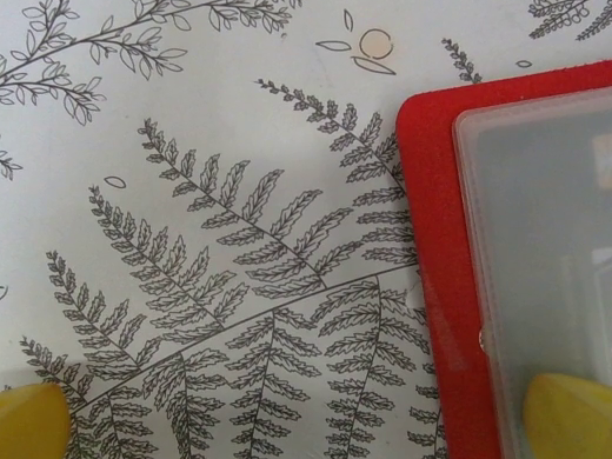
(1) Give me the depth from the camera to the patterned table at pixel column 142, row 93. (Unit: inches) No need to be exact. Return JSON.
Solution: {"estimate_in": 4}
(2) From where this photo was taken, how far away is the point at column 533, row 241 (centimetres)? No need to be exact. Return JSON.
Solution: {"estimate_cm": 10}
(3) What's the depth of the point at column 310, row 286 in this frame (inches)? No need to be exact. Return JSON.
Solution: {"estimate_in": 4}
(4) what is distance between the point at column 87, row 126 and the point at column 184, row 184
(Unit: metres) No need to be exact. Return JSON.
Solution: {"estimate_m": 0.03}
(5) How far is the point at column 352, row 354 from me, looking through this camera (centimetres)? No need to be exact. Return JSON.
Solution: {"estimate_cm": 10}
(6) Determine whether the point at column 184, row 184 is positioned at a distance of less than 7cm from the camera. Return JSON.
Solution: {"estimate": false}
